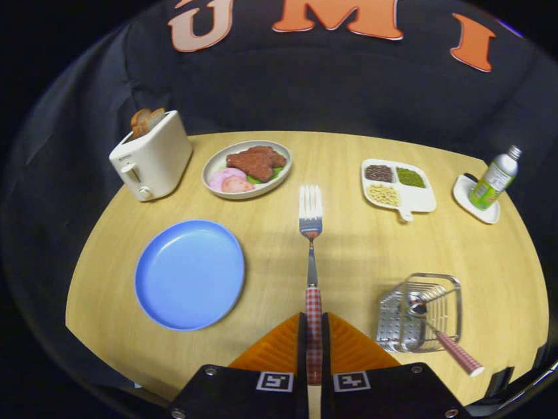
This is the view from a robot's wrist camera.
- the worktop near (348, 245) camera distance (centimetres): 32.8
- measured distance pixel (411, 148) to the worktop near (348, 245) (centimetres): 41.9
- pixel (174, 288) ↔ pixel (337, 149) distance (centimetres): 50.9
- pixel (197, 305) depth (from camera) (centimetres): 27.6
- proximity winner pixel (174, 288) vs pixel (337, 149): pixel (174, 288)
- pixel (464, 295) / pixel (465, 132) distance (centimetres): 58.2
- distance from camera to pixel (333, 241) (centimetres): 33.7
- greater camera distance (pixel (411, 148), pixel (464, 295)): pixel (411, 148)
